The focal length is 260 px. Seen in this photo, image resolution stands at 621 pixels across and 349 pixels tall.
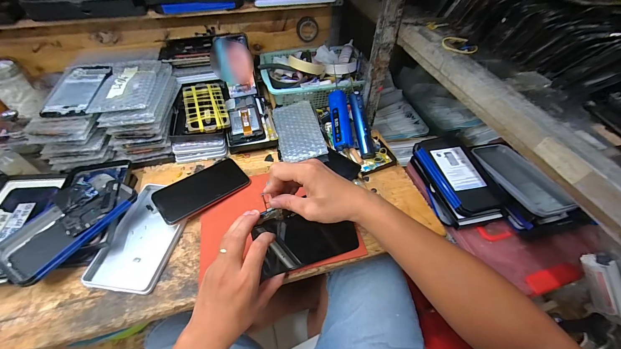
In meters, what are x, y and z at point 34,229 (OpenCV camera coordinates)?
(-0.411, 0.082, 0.394)

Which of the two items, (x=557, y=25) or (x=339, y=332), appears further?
(x=339, y=332)

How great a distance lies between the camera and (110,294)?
368 mm

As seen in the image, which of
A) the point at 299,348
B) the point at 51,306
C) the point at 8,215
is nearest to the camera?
the point at 51,306

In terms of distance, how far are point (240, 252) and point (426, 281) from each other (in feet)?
0.75

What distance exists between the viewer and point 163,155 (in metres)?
0.52

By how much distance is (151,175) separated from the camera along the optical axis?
1.679 ft

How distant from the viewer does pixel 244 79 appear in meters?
0.62

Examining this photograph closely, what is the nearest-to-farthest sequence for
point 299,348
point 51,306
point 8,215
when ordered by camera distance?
point 51,306 < point 8,215 < point 299,348

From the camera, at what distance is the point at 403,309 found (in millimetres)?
469

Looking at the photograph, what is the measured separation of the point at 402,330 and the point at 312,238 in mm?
692

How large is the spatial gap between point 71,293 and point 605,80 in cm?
69.1

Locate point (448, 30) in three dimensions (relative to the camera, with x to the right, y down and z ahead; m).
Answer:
(0.220, -0.231, 0.422)

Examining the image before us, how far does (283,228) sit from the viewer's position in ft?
3.85

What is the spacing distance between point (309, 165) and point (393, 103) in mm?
569

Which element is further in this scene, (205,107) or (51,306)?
(205,107)

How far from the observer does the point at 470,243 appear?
1.561 feet

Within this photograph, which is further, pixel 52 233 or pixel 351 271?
pixel 351 271

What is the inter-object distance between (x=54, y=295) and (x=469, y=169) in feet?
2.29

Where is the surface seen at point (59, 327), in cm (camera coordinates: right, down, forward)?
(-32.7, 19.9, 34.4)

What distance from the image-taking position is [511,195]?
464 mm

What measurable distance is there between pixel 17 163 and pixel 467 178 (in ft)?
2.62

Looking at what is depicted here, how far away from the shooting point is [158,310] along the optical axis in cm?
35.8
